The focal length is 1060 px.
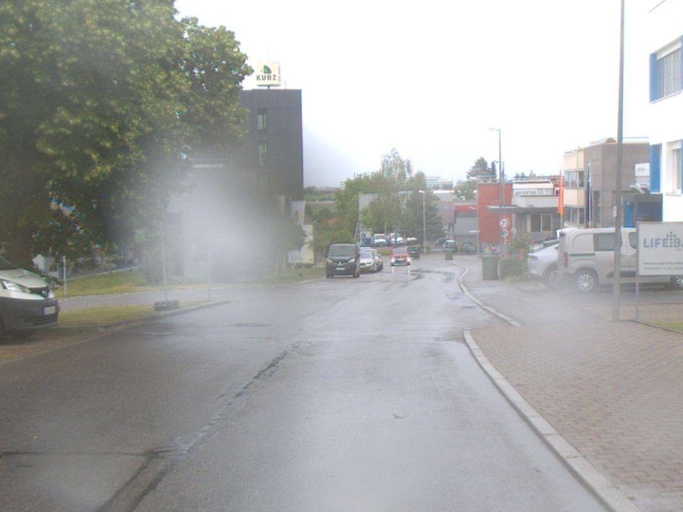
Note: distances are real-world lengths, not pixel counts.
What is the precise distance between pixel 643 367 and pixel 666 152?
25777 millimetres

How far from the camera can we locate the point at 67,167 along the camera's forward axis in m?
17.5

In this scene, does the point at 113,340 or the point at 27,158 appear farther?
the point at 27,158

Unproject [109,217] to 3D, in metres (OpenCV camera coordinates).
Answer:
(-4.52, -0.72, 20.81)

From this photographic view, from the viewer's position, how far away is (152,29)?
17.1 meters

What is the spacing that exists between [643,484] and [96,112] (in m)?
12.6

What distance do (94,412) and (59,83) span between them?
844 centimetres

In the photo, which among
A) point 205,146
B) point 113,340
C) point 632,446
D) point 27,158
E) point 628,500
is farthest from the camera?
point 205,146

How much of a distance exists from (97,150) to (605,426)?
10954mm

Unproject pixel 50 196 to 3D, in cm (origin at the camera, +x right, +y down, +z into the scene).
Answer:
(-627, -123, 2300)

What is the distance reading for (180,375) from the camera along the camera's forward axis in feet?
43.1

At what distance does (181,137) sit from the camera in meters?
21.1

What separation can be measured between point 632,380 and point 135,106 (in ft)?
31.8

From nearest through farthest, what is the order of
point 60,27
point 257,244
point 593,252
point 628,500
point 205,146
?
point 628,500 < point 60,27 < point 205,146 < point 593,252 < point 257,244

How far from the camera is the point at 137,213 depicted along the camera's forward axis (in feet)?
67.2

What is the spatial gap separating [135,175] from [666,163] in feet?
76.9

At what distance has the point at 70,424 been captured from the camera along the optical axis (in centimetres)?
933

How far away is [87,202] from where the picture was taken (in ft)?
70.0

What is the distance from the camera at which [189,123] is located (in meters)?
21.6

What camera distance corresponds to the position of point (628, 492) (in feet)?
21.8

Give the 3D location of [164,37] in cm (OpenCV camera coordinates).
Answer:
(-288, -340, 1739)

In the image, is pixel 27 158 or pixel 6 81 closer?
pixel 6 81

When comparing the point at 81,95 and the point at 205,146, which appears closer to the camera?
the point at 81,95
